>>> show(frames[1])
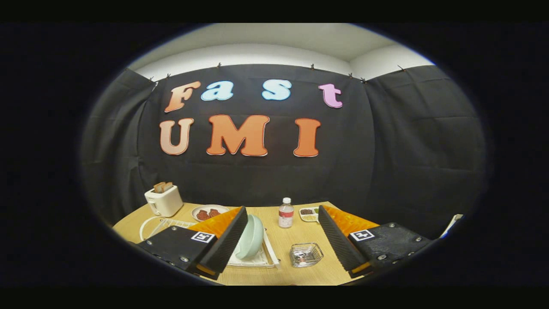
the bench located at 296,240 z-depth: 46.3 centimetres.
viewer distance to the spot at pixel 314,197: 83.9 centimetres.
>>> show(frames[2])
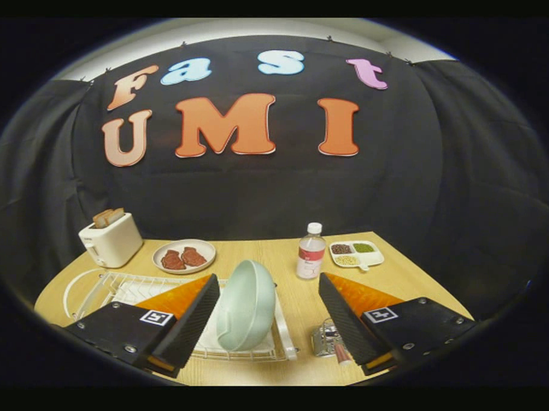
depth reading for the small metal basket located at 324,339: 23.2 centimetres.
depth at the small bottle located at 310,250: 42.1 centimetres.
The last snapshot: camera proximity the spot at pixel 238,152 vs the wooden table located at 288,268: The wooden table located at 288,268.
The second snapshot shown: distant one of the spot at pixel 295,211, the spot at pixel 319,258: The spot at pixel 295,211.
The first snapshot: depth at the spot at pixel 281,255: 36.9 centimetres.
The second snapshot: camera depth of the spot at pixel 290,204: 70.4 centimetres.
